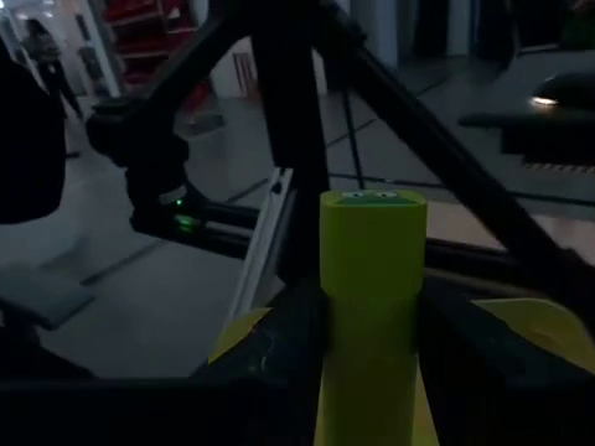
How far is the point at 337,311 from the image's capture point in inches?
3.67

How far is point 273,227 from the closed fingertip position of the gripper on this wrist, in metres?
0.22

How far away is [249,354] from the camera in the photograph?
0.07 metres

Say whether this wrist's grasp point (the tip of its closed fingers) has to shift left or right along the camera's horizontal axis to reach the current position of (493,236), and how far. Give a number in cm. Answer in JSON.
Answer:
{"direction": "right", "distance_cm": 11.0}

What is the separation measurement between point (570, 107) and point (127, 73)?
12.932 feet

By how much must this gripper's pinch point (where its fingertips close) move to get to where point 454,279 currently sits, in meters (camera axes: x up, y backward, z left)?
(-0.027, -0.212, -0.109)

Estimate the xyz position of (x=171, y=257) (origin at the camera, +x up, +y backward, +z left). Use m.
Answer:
(-0.160, -1.936, 0.584)

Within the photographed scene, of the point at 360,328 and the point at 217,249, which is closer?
the point at 360,328

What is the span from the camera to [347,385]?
0.10 m

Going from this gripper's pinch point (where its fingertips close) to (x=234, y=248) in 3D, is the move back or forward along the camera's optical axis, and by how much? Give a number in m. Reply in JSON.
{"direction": "forward", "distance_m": 0.327}

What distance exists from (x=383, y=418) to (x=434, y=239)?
278 millimetres

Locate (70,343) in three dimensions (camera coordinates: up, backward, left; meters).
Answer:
(-0.428, -1.485, 0.802)

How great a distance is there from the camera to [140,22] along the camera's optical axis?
3423 mm

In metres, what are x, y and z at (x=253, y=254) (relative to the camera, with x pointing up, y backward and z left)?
(-0.025, -0.318, 0.034)

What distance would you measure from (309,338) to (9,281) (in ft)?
2.27

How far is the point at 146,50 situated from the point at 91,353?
290.1 centimetres

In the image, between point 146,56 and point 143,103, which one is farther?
point 146,56

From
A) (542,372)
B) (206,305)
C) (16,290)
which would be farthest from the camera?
(206,305)

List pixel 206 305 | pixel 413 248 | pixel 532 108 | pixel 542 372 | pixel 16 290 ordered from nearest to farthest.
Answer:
pixel 542 372, pixel 413 248, pixel 532 108, pixel 16 290, pixel 206 305

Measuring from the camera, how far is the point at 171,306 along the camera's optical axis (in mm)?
1587

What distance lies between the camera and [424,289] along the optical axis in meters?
0.09

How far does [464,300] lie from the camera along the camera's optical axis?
3.40 inches

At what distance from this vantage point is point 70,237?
7.349 feet

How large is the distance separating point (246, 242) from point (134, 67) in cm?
378.8

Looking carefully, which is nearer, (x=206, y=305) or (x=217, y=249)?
(x=217, y=249)

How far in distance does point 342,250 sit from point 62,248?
236.4 cm

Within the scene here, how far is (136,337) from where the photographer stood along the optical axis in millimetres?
1457
